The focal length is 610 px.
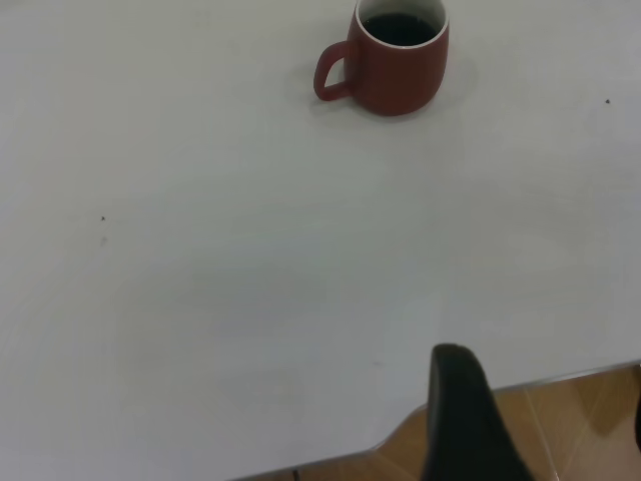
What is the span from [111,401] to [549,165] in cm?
42.0

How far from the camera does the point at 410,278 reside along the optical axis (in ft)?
1.676

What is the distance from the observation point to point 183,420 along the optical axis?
0.462 m

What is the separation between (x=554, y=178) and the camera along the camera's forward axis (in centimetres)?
55.2

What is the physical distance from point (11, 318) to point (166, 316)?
12.3 cm

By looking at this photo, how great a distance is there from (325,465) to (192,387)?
0.116 meters

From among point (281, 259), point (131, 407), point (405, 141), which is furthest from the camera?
point (405, 141)

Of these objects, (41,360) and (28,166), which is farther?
(28,166)

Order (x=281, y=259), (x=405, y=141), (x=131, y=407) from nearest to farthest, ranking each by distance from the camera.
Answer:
(x=131, y=407) → (x=281, y=259) → (x=405, y=141)

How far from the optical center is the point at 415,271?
1.685 feet

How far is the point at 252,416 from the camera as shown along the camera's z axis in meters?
0.463

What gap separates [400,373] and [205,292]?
0.559 ft

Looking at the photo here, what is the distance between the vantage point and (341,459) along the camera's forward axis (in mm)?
451

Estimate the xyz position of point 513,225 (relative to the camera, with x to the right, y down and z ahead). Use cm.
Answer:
(16.0, -1.9, 53.2)

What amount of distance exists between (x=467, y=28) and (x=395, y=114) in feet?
0.457

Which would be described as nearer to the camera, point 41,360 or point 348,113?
point 41,360

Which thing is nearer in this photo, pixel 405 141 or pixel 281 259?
pixel 281 259

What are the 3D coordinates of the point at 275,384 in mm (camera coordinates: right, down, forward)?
(-40, 105, 474)

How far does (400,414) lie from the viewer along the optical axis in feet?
1.523

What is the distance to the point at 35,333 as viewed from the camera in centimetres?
49.1

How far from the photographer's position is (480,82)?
59.8 cm

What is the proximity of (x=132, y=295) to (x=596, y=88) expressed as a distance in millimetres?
467

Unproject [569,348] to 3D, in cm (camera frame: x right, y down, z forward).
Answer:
(19.0, 7.9, 48.6)
